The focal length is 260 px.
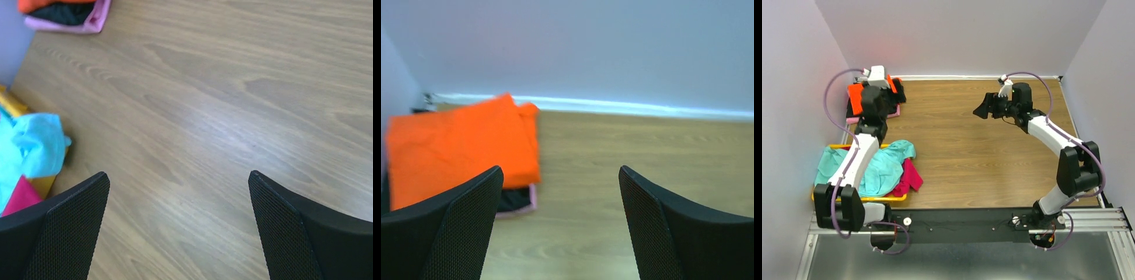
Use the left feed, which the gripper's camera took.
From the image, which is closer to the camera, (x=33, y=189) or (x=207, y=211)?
(x=207, y=211)

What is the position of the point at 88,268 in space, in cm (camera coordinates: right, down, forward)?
(-4.7, 6.1, 11.9)

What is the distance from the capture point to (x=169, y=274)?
318mm

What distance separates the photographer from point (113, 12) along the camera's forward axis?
47.0cm

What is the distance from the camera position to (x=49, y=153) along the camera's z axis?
39.6cm

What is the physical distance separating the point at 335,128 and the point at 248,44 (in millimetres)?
147

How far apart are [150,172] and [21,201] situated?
22.3cm

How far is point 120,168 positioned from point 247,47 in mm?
250

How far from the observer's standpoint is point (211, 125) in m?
0.33

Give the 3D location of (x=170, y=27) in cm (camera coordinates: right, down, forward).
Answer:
(-2.4, -17.3, 39.3)

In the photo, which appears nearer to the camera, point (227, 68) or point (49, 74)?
point (227, 68)

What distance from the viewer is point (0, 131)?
0.48m

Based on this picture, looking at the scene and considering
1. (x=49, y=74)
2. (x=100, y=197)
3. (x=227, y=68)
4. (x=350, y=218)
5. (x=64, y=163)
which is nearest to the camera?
(x=350, y=218)

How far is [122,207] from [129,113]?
0.473 feet

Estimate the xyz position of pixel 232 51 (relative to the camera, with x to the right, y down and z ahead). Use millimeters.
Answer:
(60, -115, 333)

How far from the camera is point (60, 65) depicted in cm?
52.3

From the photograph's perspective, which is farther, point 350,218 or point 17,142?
point 17,142

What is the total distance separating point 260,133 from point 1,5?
643mm

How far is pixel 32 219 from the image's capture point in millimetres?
82

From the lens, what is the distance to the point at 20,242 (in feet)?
0.24

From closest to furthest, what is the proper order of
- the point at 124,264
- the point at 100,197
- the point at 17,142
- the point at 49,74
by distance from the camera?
1. the point at 100,197
2. the point at 124,264
3. the point at 17,142
4. the point at 49,74

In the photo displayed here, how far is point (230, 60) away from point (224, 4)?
0.09m

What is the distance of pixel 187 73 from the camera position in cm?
36.2
